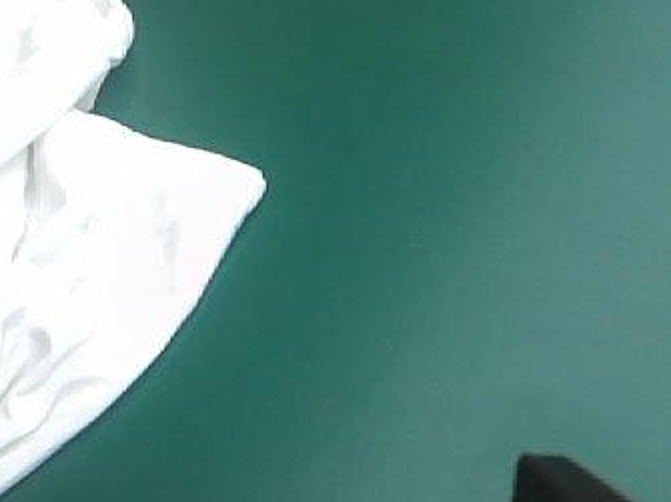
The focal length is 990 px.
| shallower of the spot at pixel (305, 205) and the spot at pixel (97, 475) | The spot at pixel (97, 475) |
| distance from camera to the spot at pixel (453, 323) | 359 mm |
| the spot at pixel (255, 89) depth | 414 mm |
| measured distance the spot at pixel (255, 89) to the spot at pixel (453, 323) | 132 mm |
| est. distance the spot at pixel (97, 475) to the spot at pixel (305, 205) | 129 mm |
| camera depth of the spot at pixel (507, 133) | 401 mm |
